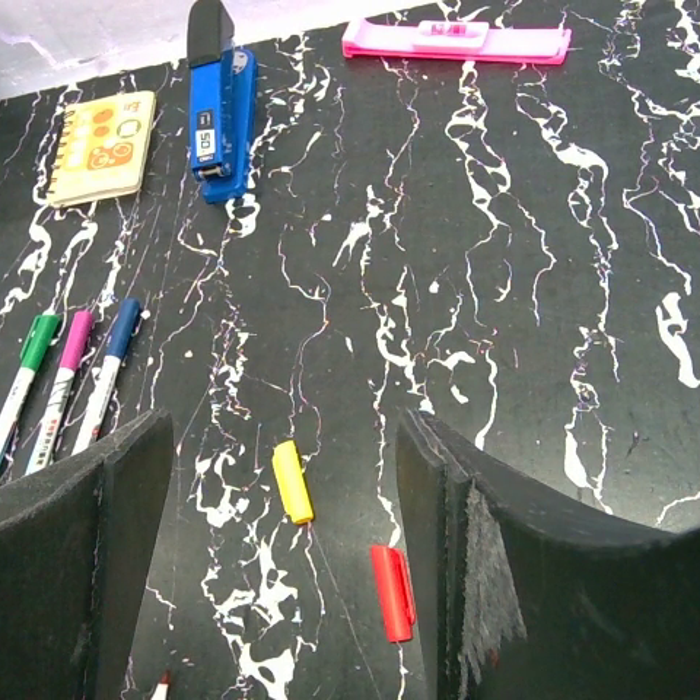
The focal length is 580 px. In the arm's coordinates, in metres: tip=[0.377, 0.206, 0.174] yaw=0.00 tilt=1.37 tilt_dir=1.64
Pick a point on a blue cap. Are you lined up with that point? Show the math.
Blue cap: pixel (130, 306)
Going straight down, the gripper lands at: (388, 530)
Offset right in the picture ~ -0.157 m
Offset up in the picture ~ 0.149 m
Picture right, in the arm's axes = (cos(yaw), sin(yaw)) = (cos(0.00), sin(0.00)) = (1.000, 0.000)
Picture up, in the arm's axes = (-sin(yaw), cos(yaw)) = (0.000, 1.000)
Move = offset right * picture right + offset up * picture up = -0.157 * (1.000, 0.000) + 0.149 * (0.000, 1.000) = (-0.157, 0.149) m
Goal = tip + move = (0.377, 0.206) + (-0.157, 0.149) = (0.220, 0.355) m
Length of the move = sqrt((-0.157)**2 + 0.149**2) = 0.216 m
Lined up (within 0.02 m)? 0.216 >= 0.02, so no
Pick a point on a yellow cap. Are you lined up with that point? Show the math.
Yellow cap: pixel (286, 460)
Going straight down, the gripper lands at: (388, 530)
Offset right in the picture ~ -0.049 m
Offset up in the picture ~ 0.037 m
Picture right, in the arm's axes = (cos(yaw), sin(yaw)) = (cos(0.00), sin(0.00)) = (1.000, 0.000)
Picture up, in the arm's axes = (-sin(yaw), cos(yaw)) = (0.000, 1.000)
Move = offset right * picture right + offset up * picture up = -0.049 * (1.000, 0.000) + 0.037 * (0.000, 1.000) = (-0.049, 0.037) m
Goal = tip + move = (0.377, 0.206) + (-0.049, 0.037) = (0.328, 0.243) m
Length of the move = sqrt((-0.049)**2 + 0.037**2) = 0.061 m
Lined up (within 0.02 m)? 0.061 >= 0.02, so no
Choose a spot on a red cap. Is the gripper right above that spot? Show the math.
Red cap: pixel (393, 579)
Going straight down, the gripper lands at: (388, 530)
Offset right in the picture ~ 0.002 m
Offset up in the picture ~ -0.024 m
Picture right, in the arm's axes = (cos(yaw), sin(yaw)) = (cos(0.00), sin(0.00)) = (1.000, 0.000)
Picture up, in the arm's axes = (-sin(yaw), cos(yaw)) = (0.000, 1.000)
Move = offset right * picture right + offset up * picture up = 0.002 * (1.000, 0.000) + (-0.024) * (0.000, 1.000) = (0.002, -0.024) m
Goal = tip + move = (0.377, 0.206) + (0.002, -0.024) = (0.379, 0.182) m
Length of the move = sqrt(0.002**2 + (-0.024)**2) = 0.024 m
Lined up (within 0.02 m)? 0.024 >= 0.02, so no
